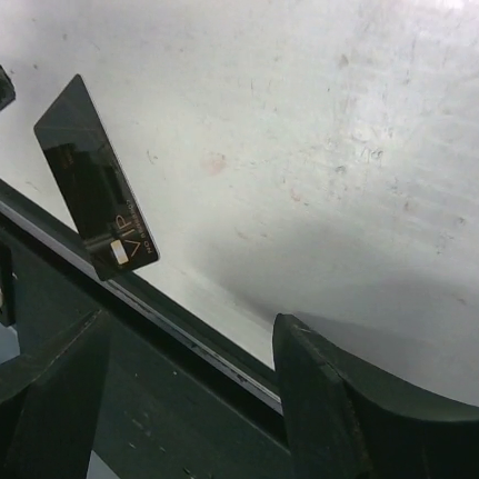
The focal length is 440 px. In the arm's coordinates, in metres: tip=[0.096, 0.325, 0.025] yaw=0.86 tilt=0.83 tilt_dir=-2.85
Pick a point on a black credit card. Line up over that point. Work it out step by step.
Black credit card: pixel (95, 188)
Going straight down, the gripper lands at: (236, 293)
Error right in the image ~ -0.083 m
Error up in the image ~ 0.025 m
Image right, in the arm's axes = (cos(yaw), sin(yaw)) = (cos(0.86), sin(0.86)) = (0.652, 0.758)
Image up, in the arm's axes = (-sin(yaw), cos(yaw)) = (-0.758, 0.652)
Move = error right * image right + error up * image up = -0.083 * (0.652, 0.758) + 0.025 * (-0.758, 0.652) = (-0.073, -0.047) m
Goal = tip + move = (0.096, 0.325) + (-0.073, -0.047) = (0.023, 0.278) m
Distance to move = sqrt((-0.073)**2 + (-0.047)**2) = 0.087 m
Already lined up (within 0.02 m)? 0.087 >= 0.02, so no
